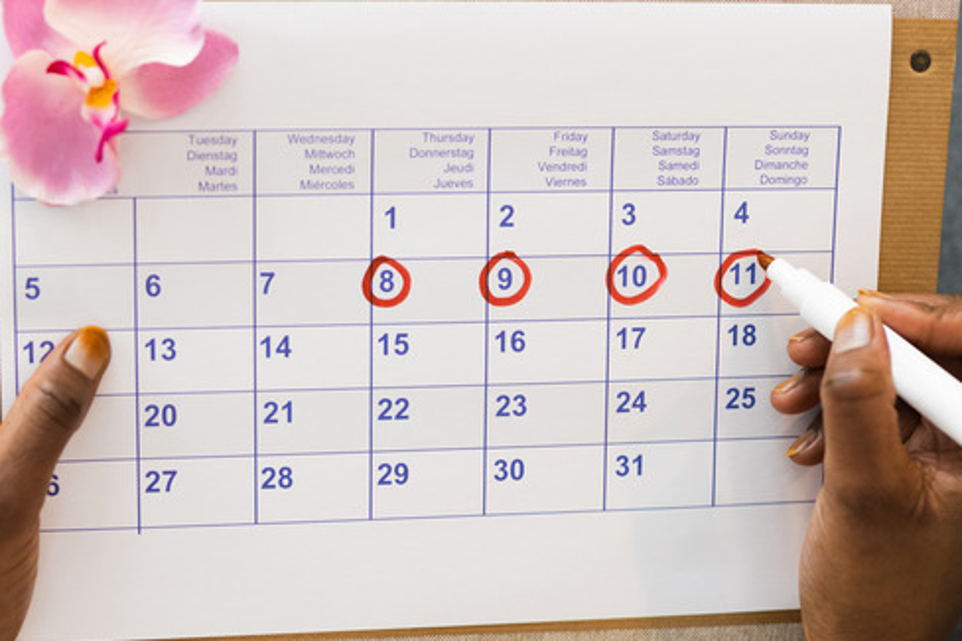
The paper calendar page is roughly 11 in across.
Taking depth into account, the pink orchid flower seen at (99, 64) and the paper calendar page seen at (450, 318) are 5 in apart.
